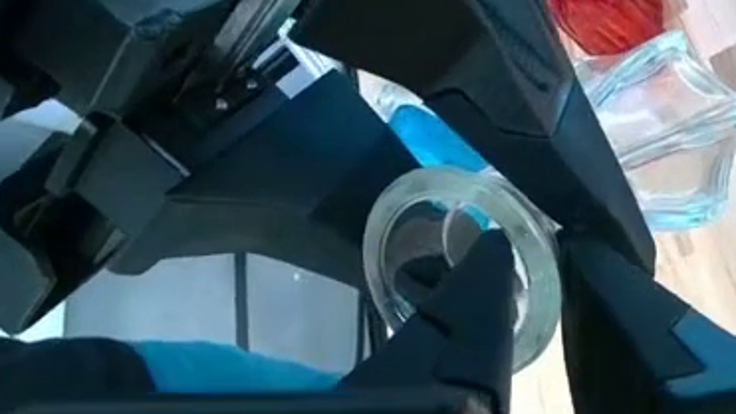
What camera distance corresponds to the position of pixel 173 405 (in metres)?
0.038

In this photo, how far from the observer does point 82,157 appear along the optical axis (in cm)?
12.7

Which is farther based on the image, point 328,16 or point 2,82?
point 2,82

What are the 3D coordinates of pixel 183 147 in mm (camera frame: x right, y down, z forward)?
(-33, -11, 124)

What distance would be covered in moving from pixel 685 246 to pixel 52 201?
13.43 inches

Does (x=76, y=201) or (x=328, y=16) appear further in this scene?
(x=76, y=201)

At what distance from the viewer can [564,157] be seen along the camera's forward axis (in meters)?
0.100

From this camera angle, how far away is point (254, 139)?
0.132m

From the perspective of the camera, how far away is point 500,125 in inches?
3.93

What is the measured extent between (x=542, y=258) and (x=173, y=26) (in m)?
0.066

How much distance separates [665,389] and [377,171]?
3.54 inches

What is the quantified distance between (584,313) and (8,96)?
9.6 centimetres

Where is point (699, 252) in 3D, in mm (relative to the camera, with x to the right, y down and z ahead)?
(197, 28, 360)

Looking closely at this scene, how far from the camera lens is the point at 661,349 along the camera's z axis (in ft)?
0.206

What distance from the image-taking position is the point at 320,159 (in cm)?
13.5

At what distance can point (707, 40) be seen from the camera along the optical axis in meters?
0.373

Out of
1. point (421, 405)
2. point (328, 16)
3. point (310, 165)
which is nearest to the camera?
point (421, 405)

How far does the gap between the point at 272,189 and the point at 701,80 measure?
0.138 metres

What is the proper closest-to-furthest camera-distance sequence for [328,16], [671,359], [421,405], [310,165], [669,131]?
[421,405] < [671,359] < [328,16] < [310,165] < [669,131]

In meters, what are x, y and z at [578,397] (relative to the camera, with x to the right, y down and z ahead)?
(0.029, 0.027, 0.089)

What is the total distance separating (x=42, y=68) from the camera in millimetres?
110

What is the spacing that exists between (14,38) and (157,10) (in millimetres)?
26

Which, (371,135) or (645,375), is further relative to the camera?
(371,135)
